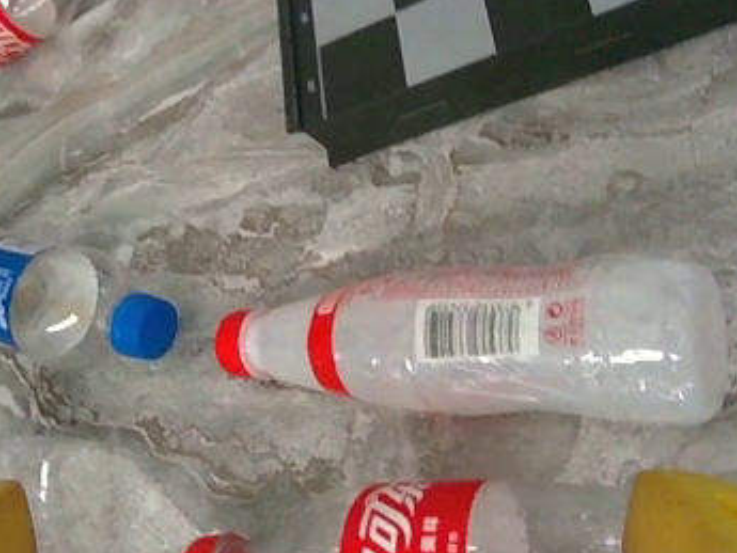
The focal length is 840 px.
Would the plastic bottle near x=605, y=338 get closer to the centre if the camera's view shifted right?
A) yes B) no
Answer: A)
After a horizontal flip of this frame, like a selfie preview, where would the plastic bottle near x=605, y=338 appear: left or right?
A) left B) right
Answer: A)
